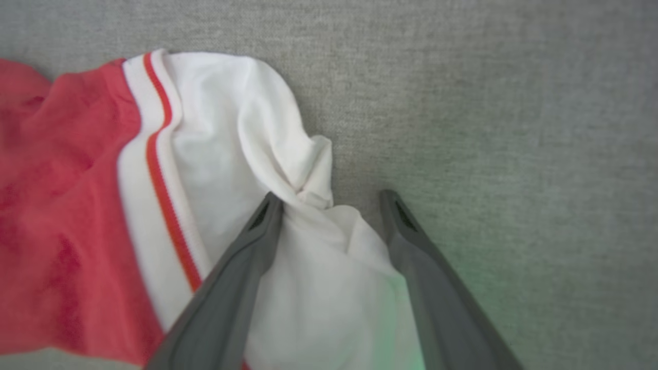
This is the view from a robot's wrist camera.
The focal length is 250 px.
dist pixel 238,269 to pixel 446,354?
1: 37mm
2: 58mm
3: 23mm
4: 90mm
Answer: 2
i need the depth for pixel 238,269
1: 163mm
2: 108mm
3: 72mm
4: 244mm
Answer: 3
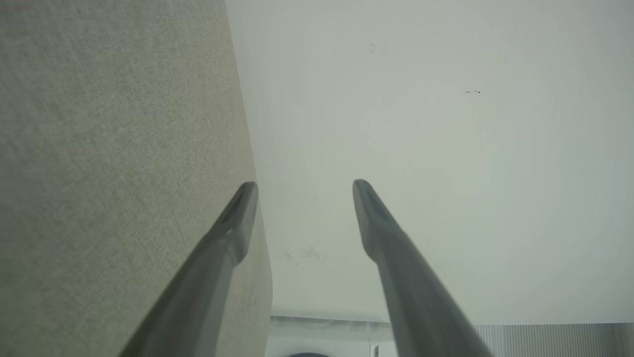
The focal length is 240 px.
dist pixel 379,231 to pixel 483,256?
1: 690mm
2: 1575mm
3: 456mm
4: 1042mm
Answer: 4
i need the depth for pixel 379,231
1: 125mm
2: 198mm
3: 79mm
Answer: 3
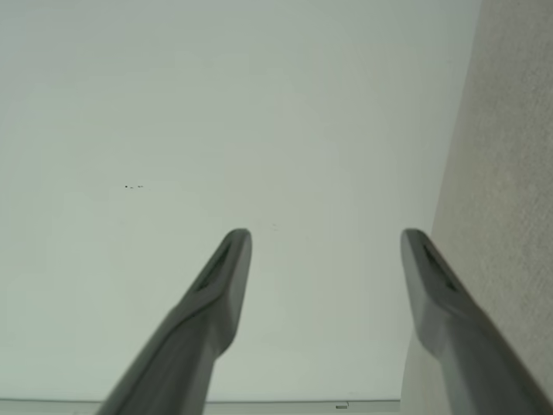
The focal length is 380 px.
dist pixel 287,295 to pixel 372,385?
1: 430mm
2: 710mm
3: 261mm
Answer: 1
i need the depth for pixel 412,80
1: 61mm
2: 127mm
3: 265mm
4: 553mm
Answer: 4
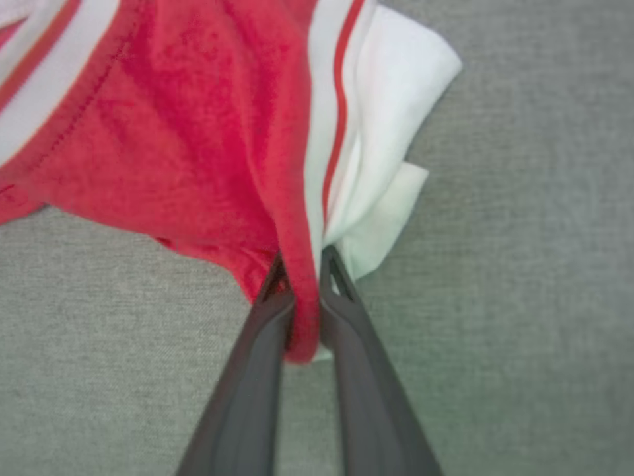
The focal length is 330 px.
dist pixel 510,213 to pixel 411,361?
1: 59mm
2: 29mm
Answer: 1
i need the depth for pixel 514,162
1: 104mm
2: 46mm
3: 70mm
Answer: 1
